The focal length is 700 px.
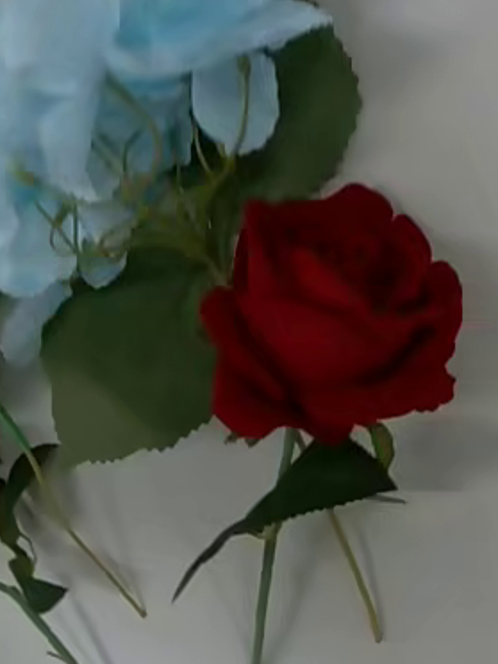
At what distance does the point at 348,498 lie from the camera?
0.764 ft

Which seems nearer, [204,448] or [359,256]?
[359,256]

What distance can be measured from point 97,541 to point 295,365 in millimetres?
268

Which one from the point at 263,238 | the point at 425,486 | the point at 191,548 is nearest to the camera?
the point at 263,238

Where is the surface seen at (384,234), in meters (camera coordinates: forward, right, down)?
(0.229, 0.045, -0.032)

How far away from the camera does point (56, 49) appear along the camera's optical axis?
0.640ft

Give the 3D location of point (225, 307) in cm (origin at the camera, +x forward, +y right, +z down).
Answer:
(22.5, -0.7, -0.8)

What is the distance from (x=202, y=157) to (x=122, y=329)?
85 millimetres

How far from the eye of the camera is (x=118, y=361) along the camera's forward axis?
0.293m

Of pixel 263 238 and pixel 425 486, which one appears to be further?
pixel 425 486

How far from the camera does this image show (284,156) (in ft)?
0.800

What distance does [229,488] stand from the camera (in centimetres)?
34.7

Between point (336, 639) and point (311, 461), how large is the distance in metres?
0.156

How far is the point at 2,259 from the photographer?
25.0cm

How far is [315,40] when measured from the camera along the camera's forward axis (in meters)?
0.225

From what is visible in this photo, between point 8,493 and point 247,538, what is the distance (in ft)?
0.507

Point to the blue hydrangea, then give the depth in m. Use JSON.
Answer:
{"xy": [107, 93], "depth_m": 0.212}

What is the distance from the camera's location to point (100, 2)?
0.628ft
